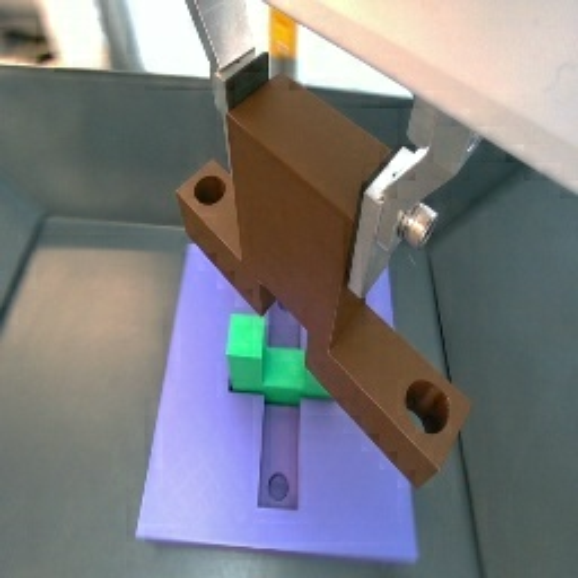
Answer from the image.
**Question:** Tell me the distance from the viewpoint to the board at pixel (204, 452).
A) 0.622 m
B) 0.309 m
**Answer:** B

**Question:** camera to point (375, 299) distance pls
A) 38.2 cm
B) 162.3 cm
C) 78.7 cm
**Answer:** A

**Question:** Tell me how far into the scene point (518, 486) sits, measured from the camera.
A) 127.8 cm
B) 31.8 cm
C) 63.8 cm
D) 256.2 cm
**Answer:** B

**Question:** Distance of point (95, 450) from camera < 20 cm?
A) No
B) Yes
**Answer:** A

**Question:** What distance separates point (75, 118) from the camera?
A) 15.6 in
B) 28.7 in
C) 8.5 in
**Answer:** A

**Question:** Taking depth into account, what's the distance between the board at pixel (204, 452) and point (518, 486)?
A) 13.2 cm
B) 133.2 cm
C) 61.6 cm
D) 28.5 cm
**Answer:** D

